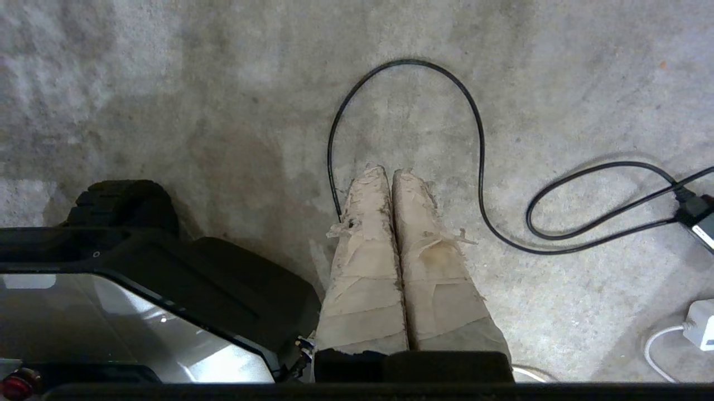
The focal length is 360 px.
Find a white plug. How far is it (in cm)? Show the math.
Position in the image: (693, 333)
Edge pixels: (698, 301), (698, 347)
Size in the image = 347 - 301 = 46 px
True size ≈ 7.2 cm
Distance from the camera = focal length · true size / size in the image = 360 · 7.2 / 46 = 56.3 cm
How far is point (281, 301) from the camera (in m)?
0.443
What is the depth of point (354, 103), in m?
0.456
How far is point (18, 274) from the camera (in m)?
0.265
